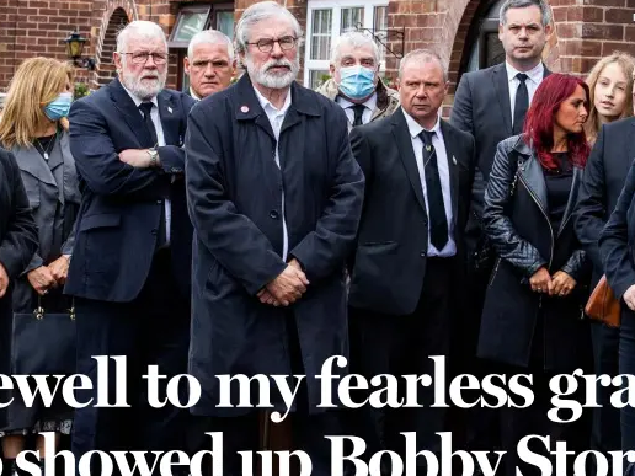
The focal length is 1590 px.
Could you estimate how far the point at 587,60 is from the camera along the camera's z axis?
9.44 m

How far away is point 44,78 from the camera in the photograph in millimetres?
7239

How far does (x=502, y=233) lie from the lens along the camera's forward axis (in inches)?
261

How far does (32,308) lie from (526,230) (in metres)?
2.29

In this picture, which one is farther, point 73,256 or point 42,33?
point 42,33

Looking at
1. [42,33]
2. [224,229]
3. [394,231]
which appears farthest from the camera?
[42,33]

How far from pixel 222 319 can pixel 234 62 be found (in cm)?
196

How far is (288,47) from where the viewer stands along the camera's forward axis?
235 inches

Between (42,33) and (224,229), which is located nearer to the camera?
(224,229)

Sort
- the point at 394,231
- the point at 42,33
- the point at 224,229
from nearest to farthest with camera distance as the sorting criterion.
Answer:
1. the point at 224,229
2. the point at 394,231
3. the point at 42,33

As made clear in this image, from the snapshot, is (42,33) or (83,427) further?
(42,33)

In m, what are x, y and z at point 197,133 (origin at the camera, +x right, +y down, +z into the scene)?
(-0.44, -0.39, 5.90)

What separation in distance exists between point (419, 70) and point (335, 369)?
161 cm

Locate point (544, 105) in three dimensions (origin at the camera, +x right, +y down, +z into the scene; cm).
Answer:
(95, -55, 663)

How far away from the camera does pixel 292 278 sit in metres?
5.75

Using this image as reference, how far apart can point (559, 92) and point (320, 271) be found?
4.88 feet

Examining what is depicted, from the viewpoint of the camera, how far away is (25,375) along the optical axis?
7103 millimetres

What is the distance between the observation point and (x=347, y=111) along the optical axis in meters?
7.66

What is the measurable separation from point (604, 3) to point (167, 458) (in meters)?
4.31

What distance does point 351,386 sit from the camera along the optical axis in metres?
7.13

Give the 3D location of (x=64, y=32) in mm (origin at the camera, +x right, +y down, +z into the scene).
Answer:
(-3116, -2532, 19611)

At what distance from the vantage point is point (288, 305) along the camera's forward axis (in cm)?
585

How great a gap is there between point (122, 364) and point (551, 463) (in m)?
1.83
